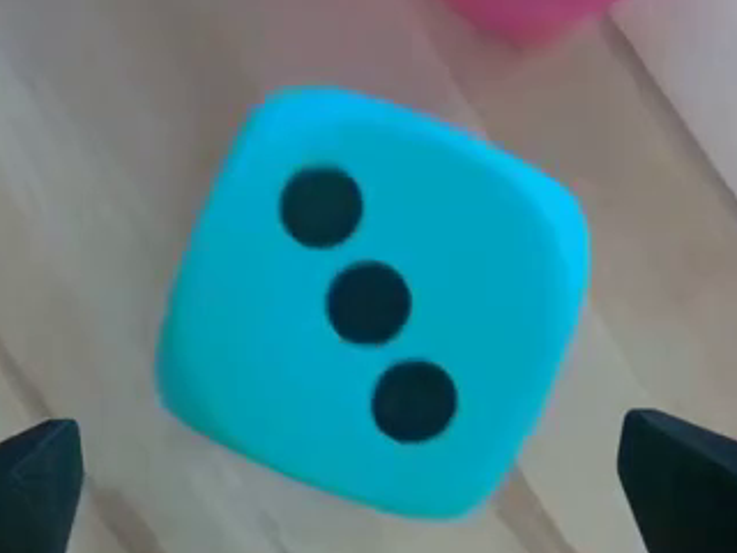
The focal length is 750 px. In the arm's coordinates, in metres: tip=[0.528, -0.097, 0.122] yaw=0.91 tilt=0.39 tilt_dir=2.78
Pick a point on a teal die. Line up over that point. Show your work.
Teal die: at (369, 335)
Where the gripper would land: (374, 422)
Error right in the image ≈ -0.001 m
Error up in the image ≈ 0.017 m
Image right, in the arm's axes = (cos(yaw), sin(yaw)) = (cos(0.91), sin(0.91)) = (0.614, 0.790)
Image up, in the arm's axes = (-sin(yaw), cos(yaw)) = (-0.790, 0.614)
Move = error right · image right + error up · image up = -0.001 · (0.614, 0.790) + 0.017 · (-0.790, 0.614) = (-0.014, 0.010) m
Goal = tip + move = (0.528, -0.097) + (-0.014, 0.010) = (0.514, -0.087) m
Distance to move = √((-0.014)² + 0.010²) = 0.017 m
Lined up already (within 0.02 m)? 0.017 < 0.02, so yes
